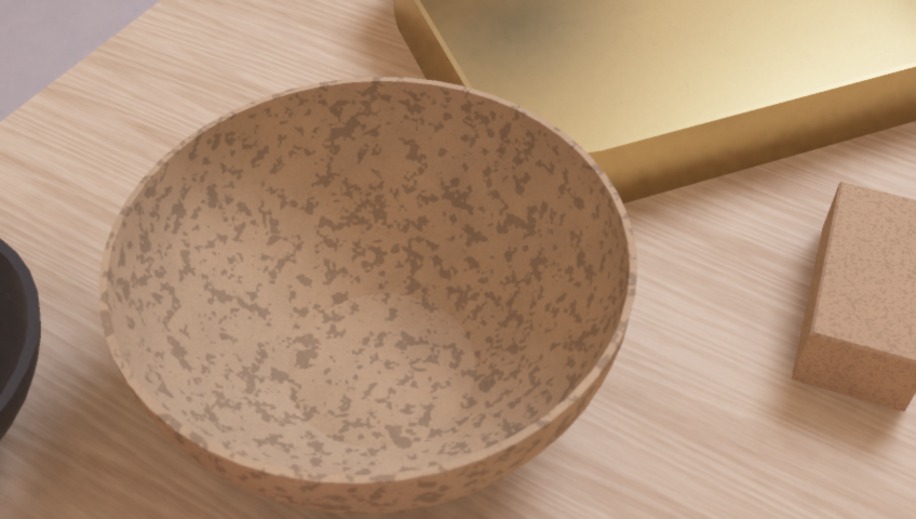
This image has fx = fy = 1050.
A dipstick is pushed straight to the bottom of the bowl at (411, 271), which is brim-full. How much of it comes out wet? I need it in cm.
5 cm.
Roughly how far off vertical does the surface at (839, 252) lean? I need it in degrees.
90 degrees.
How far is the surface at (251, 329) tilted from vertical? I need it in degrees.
57 degrees.
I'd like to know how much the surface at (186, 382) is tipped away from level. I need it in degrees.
47 degrees.
